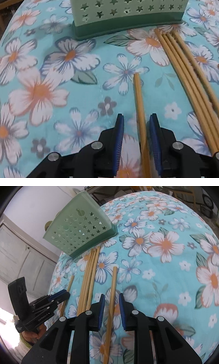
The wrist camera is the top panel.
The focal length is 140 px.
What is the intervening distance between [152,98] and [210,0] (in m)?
0.359

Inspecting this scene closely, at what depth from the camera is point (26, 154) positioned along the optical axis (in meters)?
0.105

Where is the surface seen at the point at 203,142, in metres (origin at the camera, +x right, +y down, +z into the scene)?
(0.087, 0.053, 0.107)

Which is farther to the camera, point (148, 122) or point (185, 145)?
point (148, 122)

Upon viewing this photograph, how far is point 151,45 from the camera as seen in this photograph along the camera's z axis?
0.166 meters

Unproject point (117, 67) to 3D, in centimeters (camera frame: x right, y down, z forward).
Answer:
(0.8, -2.2, 15.1)

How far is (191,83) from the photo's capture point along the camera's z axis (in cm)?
13.7

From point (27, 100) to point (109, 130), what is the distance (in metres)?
0.091

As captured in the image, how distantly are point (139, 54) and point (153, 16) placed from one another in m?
0.077

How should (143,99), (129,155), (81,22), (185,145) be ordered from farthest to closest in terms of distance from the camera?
(81,22) → (143,99) → (129,155) → (185,145)

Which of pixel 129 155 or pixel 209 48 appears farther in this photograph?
pixel 209 48

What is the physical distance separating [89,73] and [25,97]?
2.92 inches

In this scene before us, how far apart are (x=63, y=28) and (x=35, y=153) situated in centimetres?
16.6

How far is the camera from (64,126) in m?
0.122

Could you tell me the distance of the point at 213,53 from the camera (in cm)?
16.6

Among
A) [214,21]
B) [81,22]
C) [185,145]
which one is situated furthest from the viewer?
[214,21]

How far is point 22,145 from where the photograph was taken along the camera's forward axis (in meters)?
0.108

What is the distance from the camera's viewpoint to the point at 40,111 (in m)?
0.126

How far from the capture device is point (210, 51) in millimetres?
167

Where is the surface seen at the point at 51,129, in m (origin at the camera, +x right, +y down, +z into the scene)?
(-0.054, 0.036, 0.119)

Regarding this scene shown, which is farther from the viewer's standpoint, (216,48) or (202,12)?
(202,12)

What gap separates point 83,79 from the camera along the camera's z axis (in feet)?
0.474

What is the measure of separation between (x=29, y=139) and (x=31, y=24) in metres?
0.172
